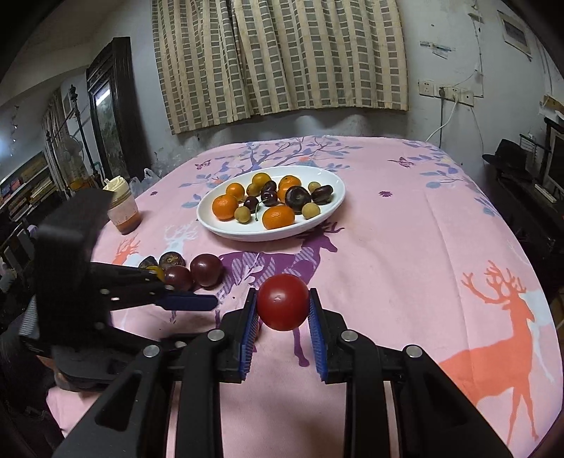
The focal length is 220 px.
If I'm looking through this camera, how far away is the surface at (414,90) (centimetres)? 74.4 cm
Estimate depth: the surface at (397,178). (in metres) 0.401 m
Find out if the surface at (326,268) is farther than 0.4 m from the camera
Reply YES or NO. NO
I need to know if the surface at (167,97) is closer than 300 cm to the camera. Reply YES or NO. YES
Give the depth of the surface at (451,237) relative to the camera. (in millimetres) 236 mm
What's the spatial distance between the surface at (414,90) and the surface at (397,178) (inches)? 32.2 in
